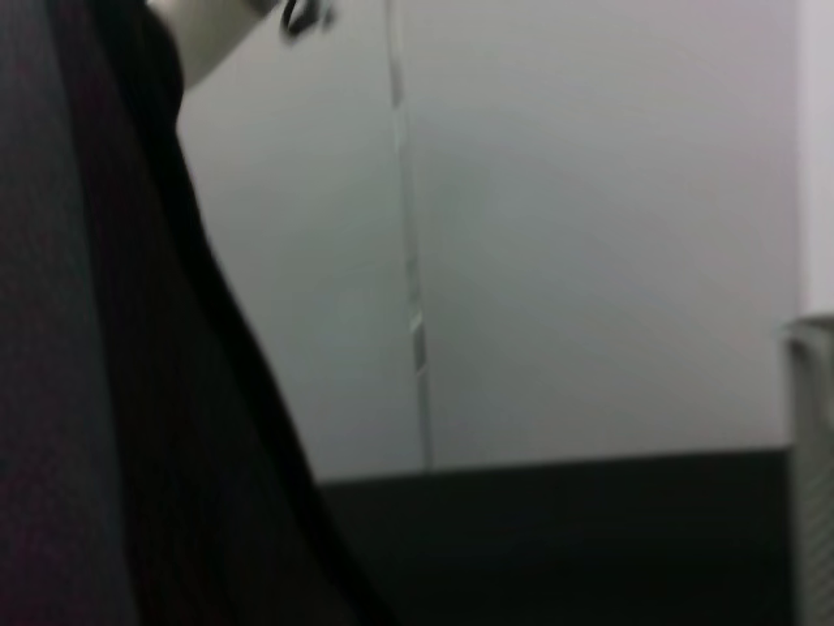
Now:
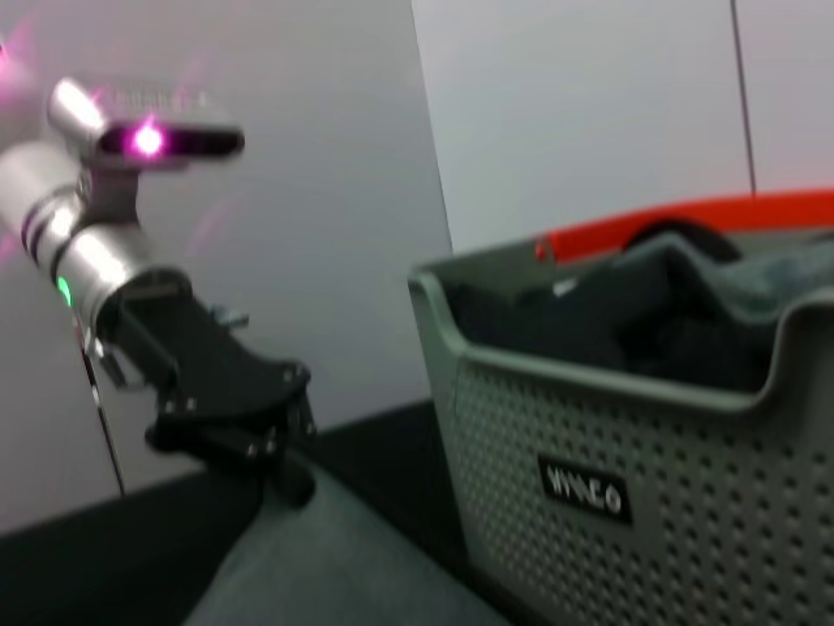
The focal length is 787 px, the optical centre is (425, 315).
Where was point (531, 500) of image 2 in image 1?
out of view
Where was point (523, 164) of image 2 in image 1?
out of view
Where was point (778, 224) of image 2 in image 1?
out of view
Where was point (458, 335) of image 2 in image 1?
out of view
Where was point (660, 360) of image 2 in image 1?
out of view
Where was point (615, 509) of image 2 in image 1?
out of view
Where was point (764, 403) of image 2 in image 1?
out of view
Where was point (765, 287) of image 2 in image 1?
out of view
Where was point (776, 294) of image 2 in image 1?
out of view
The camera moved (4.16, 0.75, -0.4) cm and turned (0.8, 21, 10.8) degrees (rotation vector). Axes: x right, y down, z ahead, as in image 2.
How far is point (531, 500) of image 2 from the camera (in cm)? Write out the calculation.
Same point in image 1: out of view, so can't triangulate
Depth ≈ 37.2 cm
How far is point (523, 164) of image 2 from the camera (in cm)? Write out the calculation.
Same point in image 1: out of view, so can't triangulate
Depth ≈ 73.8 cm
